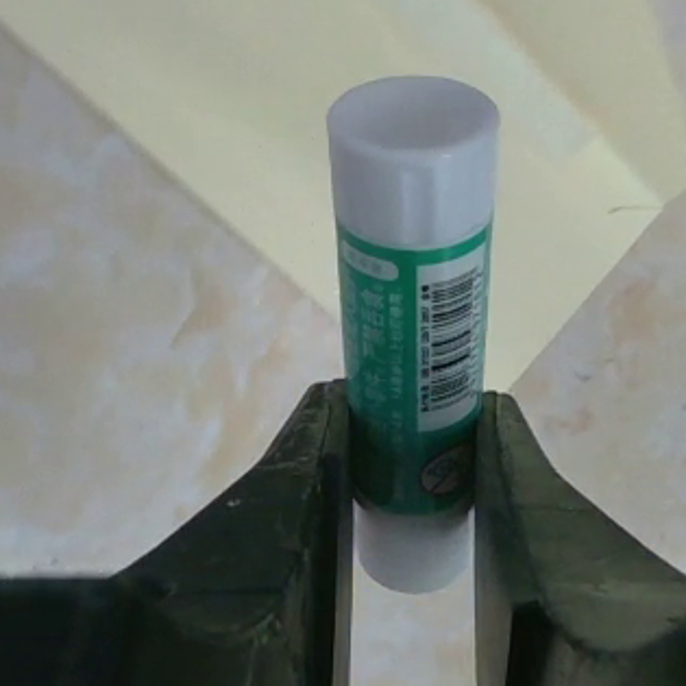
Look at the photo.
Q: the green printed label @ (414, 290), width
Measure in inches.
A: 0.7 inches
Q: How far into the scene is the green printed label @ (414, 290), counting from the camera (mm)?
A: 110 millimetres
